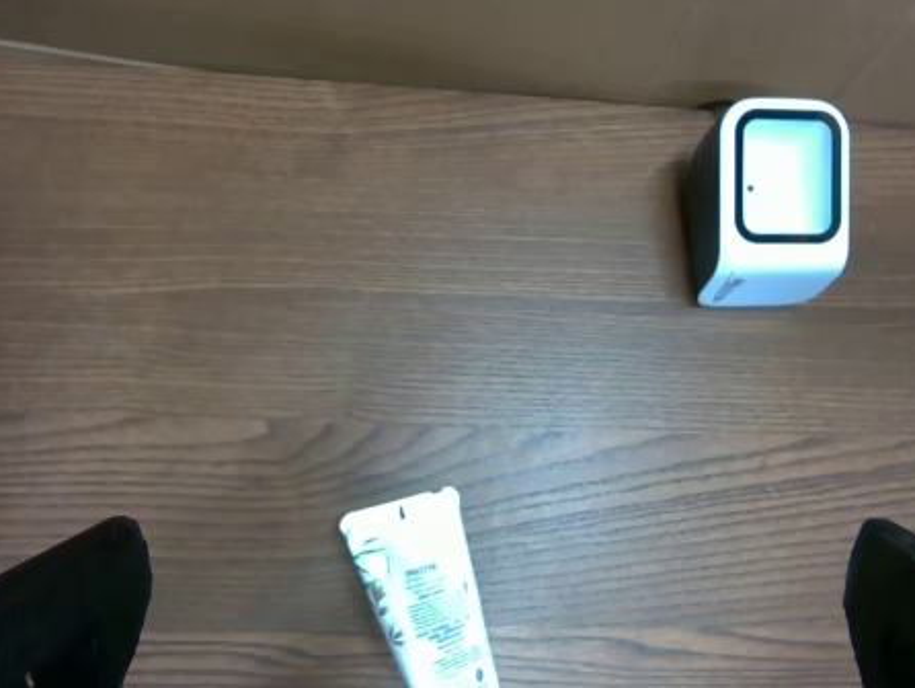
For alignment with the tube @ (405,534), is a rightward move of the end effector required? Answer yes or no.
No.

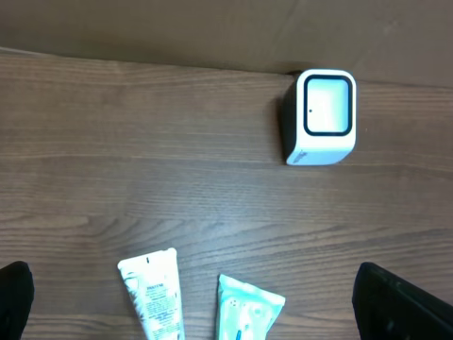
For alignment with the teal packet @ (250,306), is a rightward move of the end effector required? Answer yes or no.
Yes.

